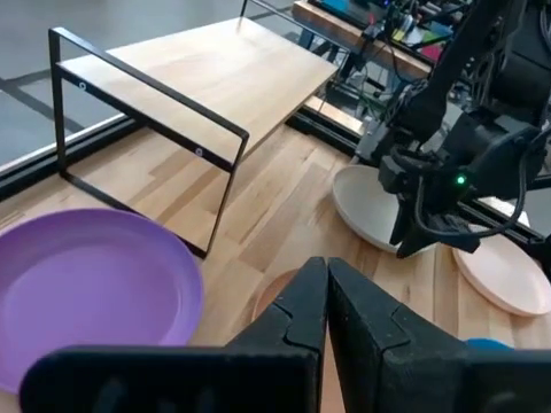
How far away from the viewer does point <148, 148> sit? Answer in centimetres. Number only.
54.8

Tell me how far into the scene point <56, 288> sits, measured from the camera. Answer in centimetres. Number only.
35.5

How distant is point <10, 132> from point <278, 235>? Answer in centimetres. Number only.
167.2

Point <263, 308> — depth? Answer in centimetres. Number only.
40.6

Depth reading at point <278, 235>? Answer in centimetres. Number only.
50.8

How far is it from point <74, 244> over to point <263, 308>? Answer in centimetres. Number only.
20.5

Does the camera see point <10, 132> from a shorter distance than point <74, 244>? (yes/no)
No

